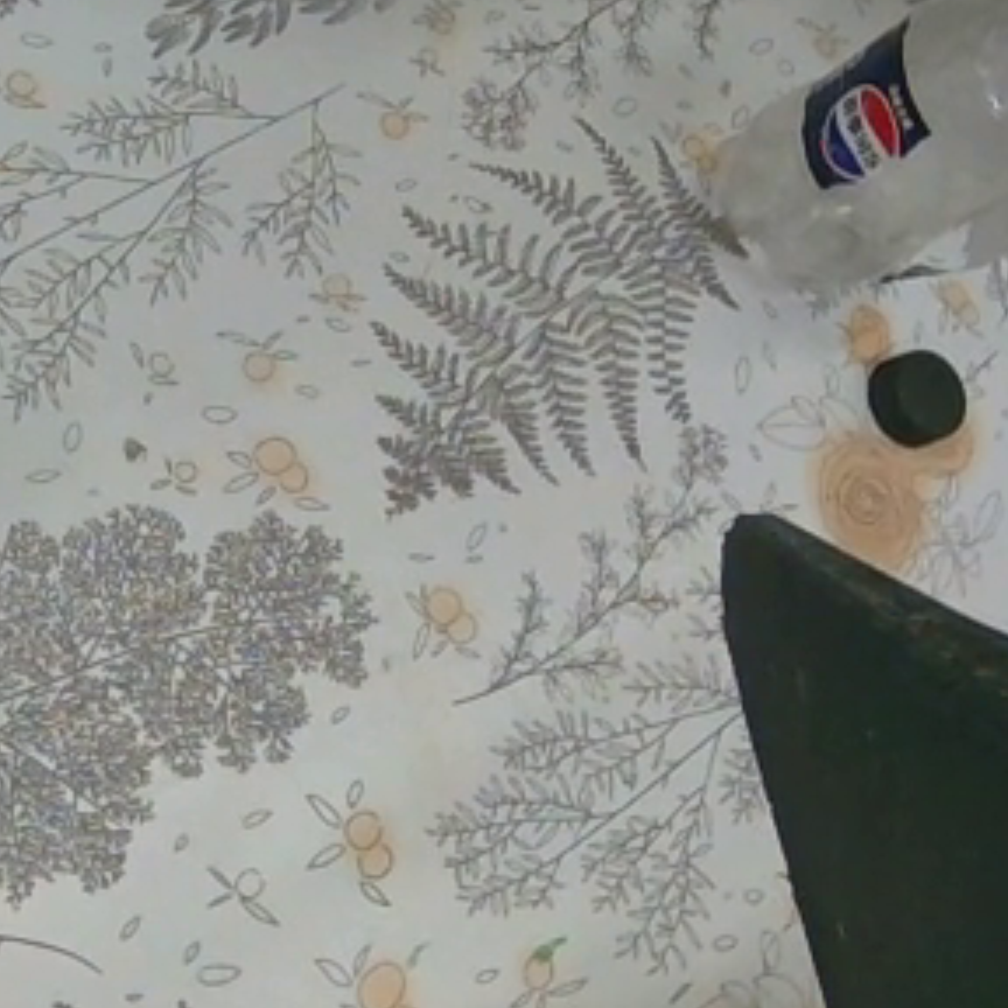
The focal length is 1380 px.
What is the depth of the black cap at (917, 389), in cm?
43.6
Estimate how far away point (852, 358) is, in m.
0.440
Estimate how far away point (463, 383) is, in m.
0.384
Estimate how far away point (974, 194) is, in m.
0.368
